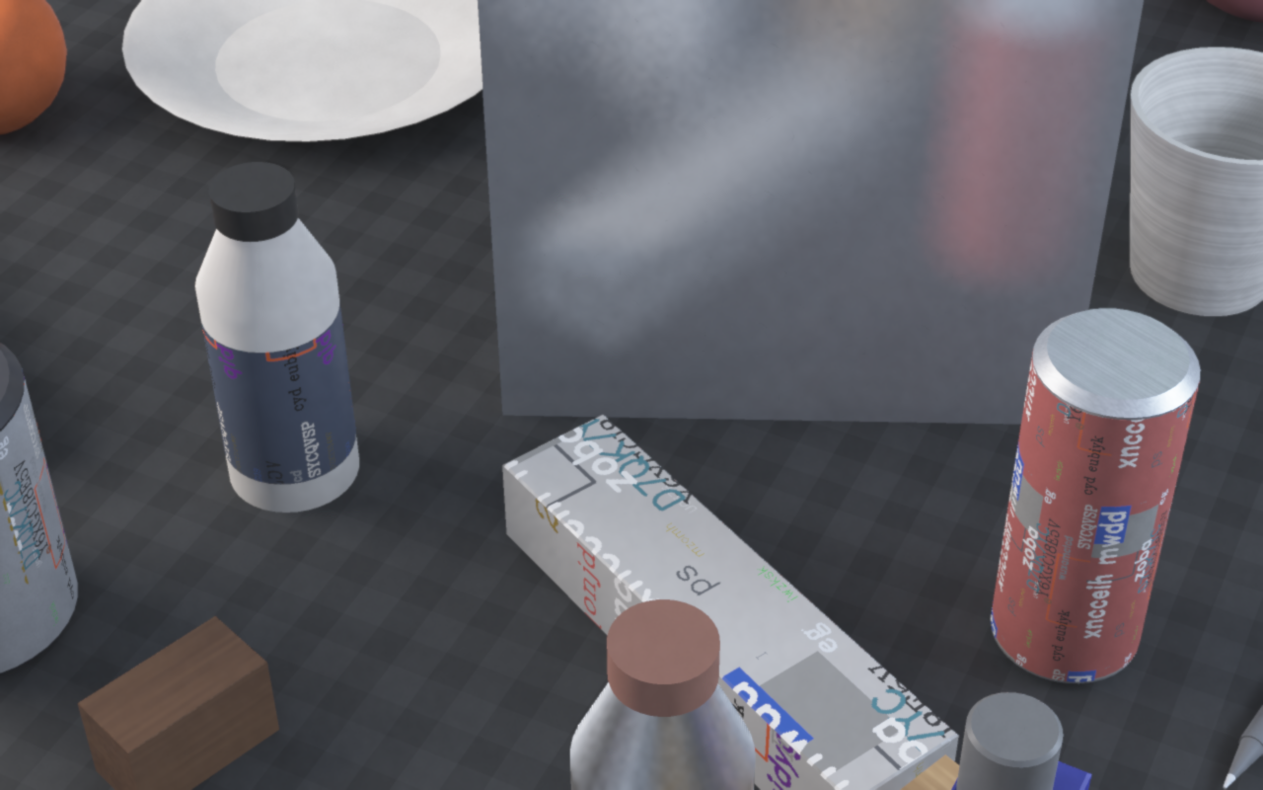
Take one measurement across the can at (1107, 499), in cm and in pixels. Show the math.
Actual size ≈ 5.2 cm
Endpoints: (1012, 478), (1168, 513)
Apparent size = √((1168 - 1012)² + (513 - 478)²) = 160 px
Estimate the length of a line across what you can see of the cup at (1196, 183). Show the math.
Actual size ≈ 11.2 cm
Endpoints: (1196, 48), (1196, 314)
Apparent size = 314 - 48 = 266 px
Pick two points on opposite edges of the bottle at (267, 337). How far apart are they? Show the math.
Actual size ≈ 5.0 cm
Endpoints: (206, 348), (342, 325)
Apparent size = √((342 - 206)² + (348 - 325)²) = 138 px
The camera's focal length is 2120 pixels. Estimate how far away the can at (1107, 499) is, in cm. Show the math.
Depth = focal length × actual size / apparent size = 2120 × 5.2 / 160 = 68.9 cm
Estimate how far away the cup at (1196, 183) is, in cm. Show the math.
Depth = focal length × actual size / apparent size = 2120 × 11.2 / 266 = 89.3 cm
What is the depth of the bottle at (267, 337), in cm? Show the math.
Depth = focal length × actual size / apparent size = 2120 × 5.0 / 138 = 76.8 cm
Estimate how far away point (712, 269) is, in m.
0.804
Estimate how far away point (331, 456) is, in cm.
80.7
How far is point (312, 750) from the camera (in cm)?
72.9
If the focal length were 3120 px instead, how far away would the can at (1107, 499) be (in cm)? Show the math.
Depth = focal length × actual size / apparent size = 3120 × 5.2 / 160 = 101.4 cm
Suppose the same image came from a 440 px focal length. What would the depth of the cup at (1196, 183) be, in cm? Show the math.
Depth = focal length × actual size / apparent size = 440 × 11.2 / 266 = 18.5 cm
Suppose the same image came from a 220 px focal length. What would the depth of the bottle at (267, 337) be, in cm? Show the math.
Depth = focal length × actual size / apparent size = 220 × 5.0 / 138 = 8.0 cm
